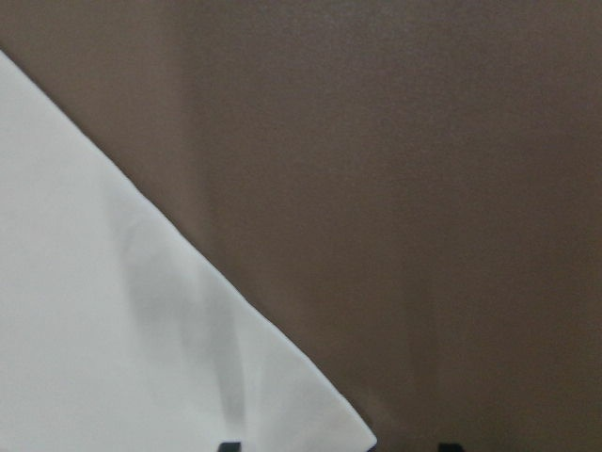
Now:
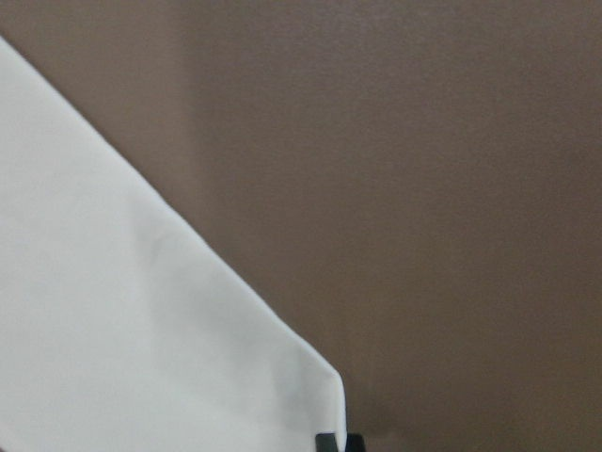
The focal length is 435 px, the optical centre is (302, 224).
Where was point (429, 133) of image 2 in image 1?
[361, 128]
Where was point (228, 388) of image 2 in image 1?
[163, 396]
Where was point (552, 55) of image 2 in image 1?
[481, 47]
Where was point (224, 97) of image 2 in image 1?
[152, 93]
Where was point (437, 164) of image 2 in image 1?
[370, 160]
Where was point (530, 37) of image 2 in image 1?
[458, 29]
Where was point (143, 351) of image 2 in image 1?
[74, 360]
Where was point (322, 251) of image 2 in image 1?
[256, 252]
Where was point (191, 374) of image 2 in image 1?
[125, 382]
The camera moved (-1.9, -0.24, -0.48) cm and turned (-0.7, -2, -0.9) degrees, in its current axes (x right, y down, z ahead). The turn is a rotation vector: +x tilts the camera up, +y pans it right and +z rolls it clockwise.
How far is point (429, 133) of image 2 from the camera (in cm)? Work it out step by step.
Same point in image 1: (361, 128)
Lens distortion: small
With the camera's turn undone = (361, 128) rotated by (0.7, 2, 0.9) degrees = (378, 123)
Parallax in x = 378 − 429 = -51 px
Pixels from centre = 378 − 302 = 76 px
Depth = (focal length × move right − pixels from centre × move ahead) / parallax = (435 × (-1.9) − 76 × (-0.48)) / (-51) = (-826.5 − (-36.48)) / (-51) = -790.02 / (-51) = 15.5 cm
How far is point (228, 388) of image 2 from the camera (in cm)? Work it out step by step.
Same point in image 1: (163, 396)
Lens distortion: small
With the camera's turn undone = (163, 396) rotated by (0.7, 2, 0.9) degrees = (178, 386)
Parallax in x = 178 − 228 = -50 px
Pixels from centre = 178 − 302 = -124 px
Depth = (focal length × move right − pixels from centre × move ahead) / parallax = (435 × (-1.9) − (-124) × (-0.48)) / (-50) = (-826.5 − 59.52) / (-50) = -886.02 / (-50) = 17.7 cm
